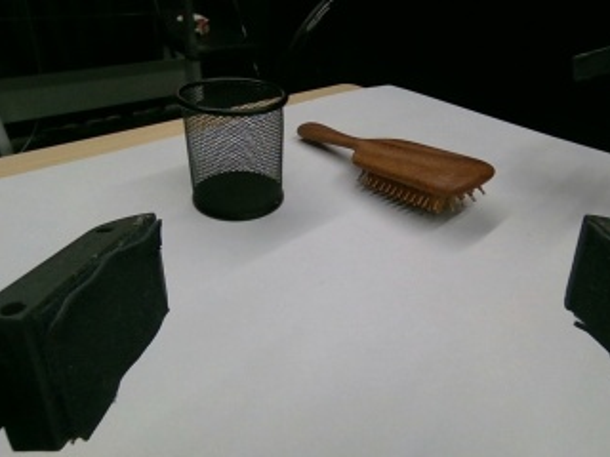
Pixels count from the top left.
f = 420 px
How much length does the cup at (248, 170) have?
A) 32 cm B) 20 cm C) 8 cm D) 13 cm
D
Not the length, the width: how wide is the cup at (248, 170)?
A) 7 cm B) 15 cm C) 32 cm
A
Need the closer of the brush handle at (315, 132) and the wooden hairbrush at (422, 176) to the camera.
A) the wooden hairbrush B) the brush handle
A
